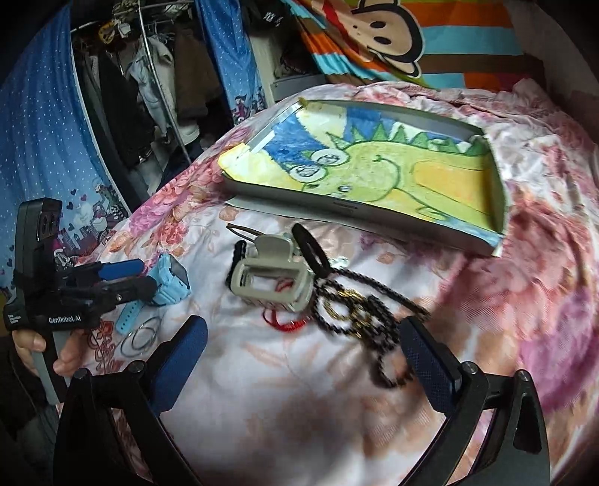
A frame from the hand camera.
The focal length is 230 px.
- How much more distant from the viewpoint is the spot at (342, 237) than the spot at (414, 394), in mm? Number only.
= 126
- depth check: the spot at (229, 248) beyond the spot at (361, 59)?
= no
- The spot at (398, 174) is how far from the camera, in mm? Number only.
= 263
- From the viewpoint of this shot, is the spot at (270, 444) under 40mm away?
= no
